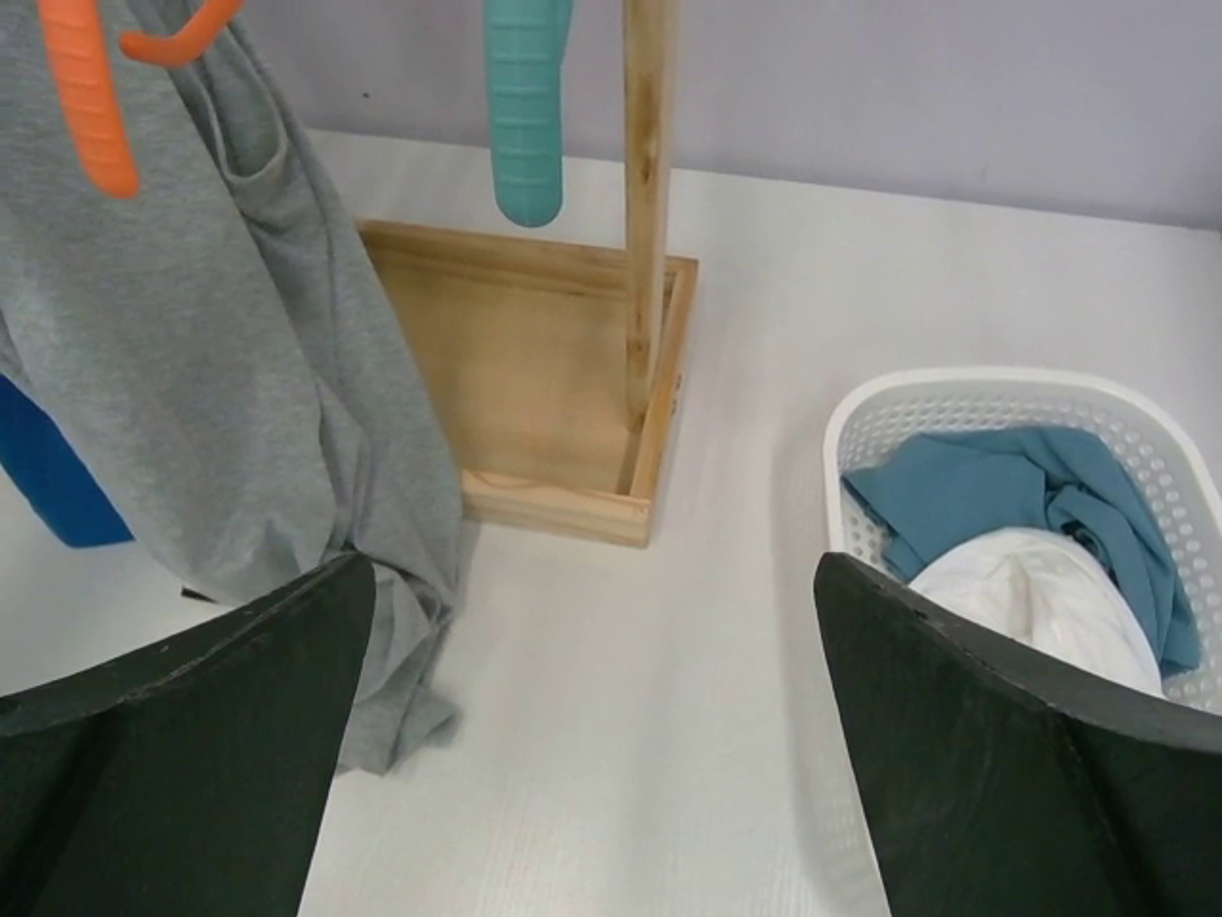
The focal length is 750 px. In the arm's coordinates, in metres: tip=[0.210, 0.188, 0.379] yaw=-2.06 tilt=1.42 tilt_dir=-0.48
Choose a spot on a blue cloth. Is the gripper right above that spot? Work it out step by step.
Blue cloth: at (948, 488)
Going straight down, the gripper lands at: (627, 806)
Gap right in the picture ≈ 0.227 m
Gap up in the picture ≈ 0.197 m
Picture right, in the arm's axes = (cos(yaw), sin(yaw)) = (cos(-2.06), sin(-2.06)) = (-0.470, -0.883)
Picture up, in the arm's axes = (-sin(yaw), cos(yaw)) = (0.883, -0.470)
Move = gap right · picture right + gap up · picture up = 0.227 · (-0.470, -0.883) + 0.197 · (0.883, -0.470) = (0.067, -0.293) m
Target = tip + move = (0.210, 0.188) + (0.067, -0.293) = (0.277, -0.105) m
Distance to move = √(0.067² + (-0.293)²) = 0.301 m
Lined up (within 0.02 m)? 0.301 ≥ 0.02, so no
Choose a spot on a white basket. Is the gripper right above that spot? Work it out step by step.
White basket: at (898, 405)
Going straight down, the gripper lands at: (627, 806)
Gap right in the picture ≈ 0.193 m
Gap up in the picture ≈ 0.246 m
Picture right, in the arm's axes = (cos(yaw), sin(yaw)) = (cos(-2.06), sin(-2.06)) = (-0.470, -0.883)
Picture up, in the arm's axes = (-sin(yaw), cos(yaw)) = (0.883, -0.470)
Move = gap right · picture right + gap up · picture up = 0.193 · (-0.470, -0.883) + 0.246 · (0.883, -0.470) = (0.127, -0.286) m
Target = tip + move = (0.210, 0.188) + (0.127, -0.286) = (0.337, -0.098) m
Distance to move = √(0.127² + (-0.286)²) = 0.313 m
Lined up (within 0.02 m)? 0.313 ≥ 0.02, so no
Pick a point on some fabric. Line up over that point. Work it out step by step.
Fabric: at (201, 329)
Going straight down, the gripper lands at: (627, 806)
Gap right in the picture ≈ -0.217 m
Gap up in the picture ≈ 0.203 m
Picture right, in the arm's axes = (cos(yaw), sin(yaw)) = (cos(-2.06), sin(-2.06)) = (-0.470, -0.883)
Picture up, in the arm's axes = (-sin(yaw), cos(yaw)) = (0.883, -0.470)
Move = gap right · picture right + gap up · picture up = -0.217 · (-0.470, -0.883) + 0.203 · (0.883, -0.470) = (0.281, 0.096) m
Target = tip + move = (0.210, 0.188) + (0.281, 0.096) = (0.491, 0.284) m
Distance to move = √(0.281² + 0.096²) = 0.297 m
Already lined up (within 0.02 m)? 0.297 ≥ 0.02, so no
